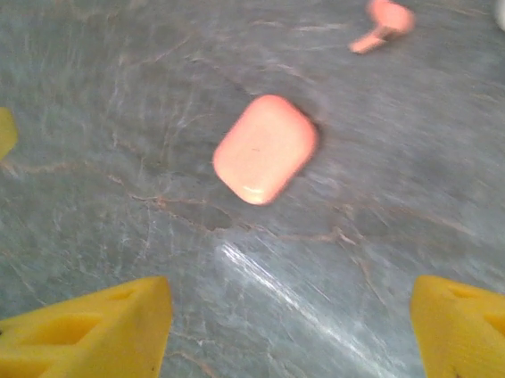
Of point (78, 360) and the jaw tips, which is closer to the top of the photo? the jaw tips
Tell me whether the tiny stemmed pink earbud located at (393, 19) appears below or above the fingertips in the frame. above
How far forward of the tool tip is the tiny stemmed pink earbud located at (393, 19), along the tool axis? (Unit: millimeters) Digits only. 122
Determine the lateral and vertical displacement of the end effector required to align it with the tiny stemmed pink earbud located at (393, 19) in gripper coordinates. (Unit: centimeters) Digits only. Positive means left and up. [-5, 6]
